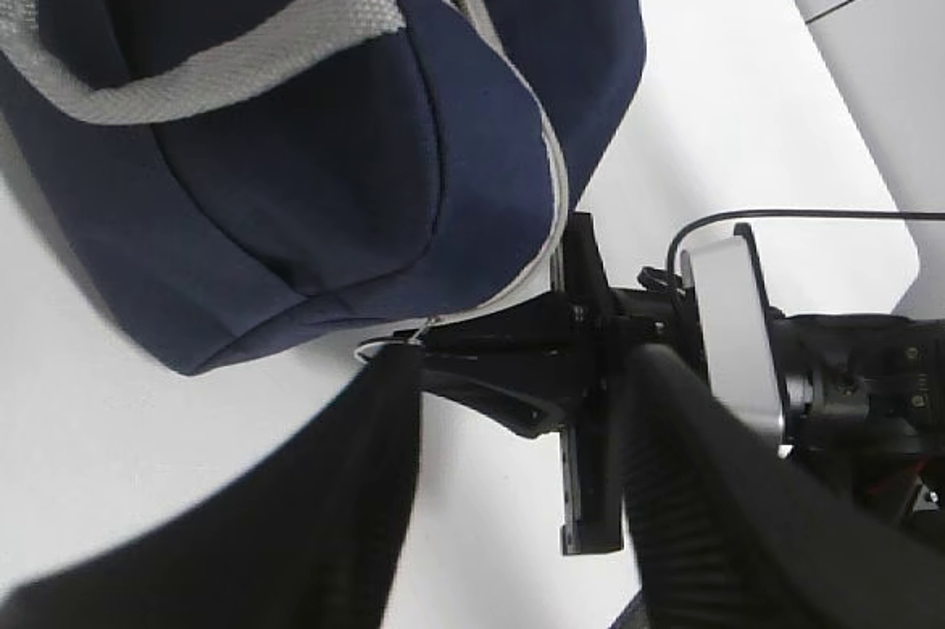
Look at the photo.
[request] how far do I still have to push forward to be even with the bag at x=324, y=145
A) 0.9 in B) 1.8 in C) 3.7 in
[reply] C
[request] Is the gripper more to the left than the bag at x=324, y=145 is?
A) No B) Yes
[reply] A
